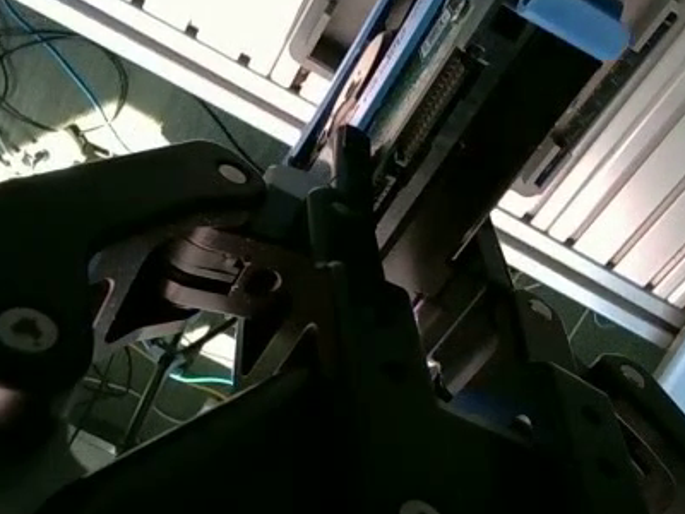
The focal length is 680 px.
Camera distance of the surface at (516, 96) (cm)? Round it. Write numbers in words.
twelve centimetres
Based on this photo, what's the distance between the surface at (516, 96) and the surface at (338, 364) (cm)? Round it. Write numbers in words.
seven centimetres
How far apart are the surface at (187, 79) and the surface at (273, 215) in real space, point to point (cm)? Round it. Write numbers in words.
thirty-nine centimetres
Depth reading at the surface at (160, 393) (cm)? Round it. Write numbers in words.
one hundred seventy-one centimetres
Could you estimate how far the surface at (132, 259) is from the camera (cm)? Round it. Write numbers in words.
nine centimetres
